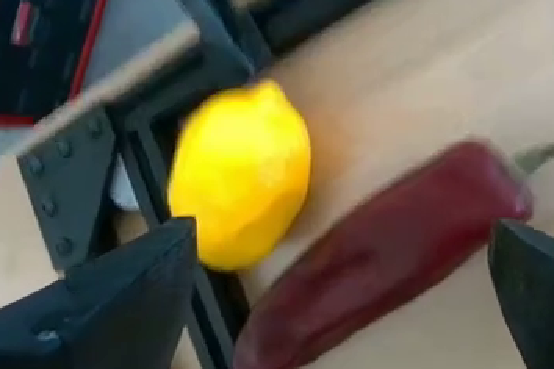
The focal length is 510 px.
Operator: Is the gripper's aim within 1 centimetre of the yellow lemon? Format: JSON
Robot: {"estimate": false}
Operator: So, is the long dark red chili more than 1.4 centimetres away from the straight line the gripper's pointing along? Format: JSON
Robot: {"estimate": true}
